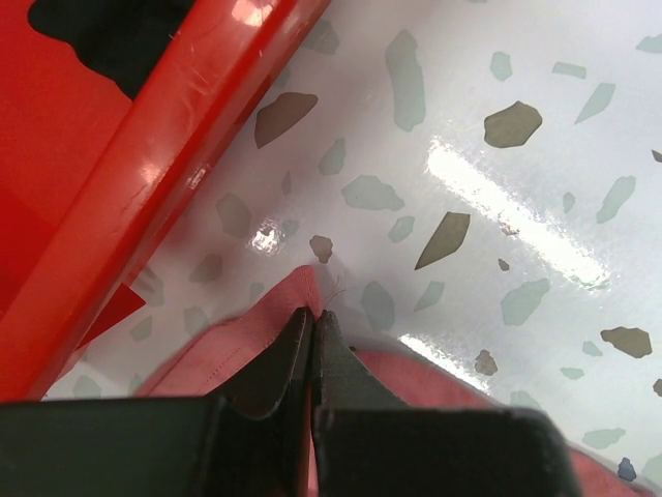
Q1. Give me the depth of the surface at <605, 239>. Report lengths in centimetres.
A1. Approx. 14 cm.

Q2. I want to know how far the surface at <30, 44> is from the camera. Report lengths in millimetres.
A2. Approx. 146 mm.

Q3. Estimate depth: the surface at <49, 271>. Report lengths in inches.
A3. Approx. 3 in.

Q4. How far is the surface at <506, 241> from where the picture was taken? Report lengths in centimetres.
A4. Approx. 15 cm.

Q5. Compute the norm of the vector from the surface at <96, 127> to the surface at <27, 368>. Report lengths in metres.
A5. Approx. 0.10 m.

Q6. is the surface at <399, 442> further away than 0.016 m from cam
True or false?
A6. True.

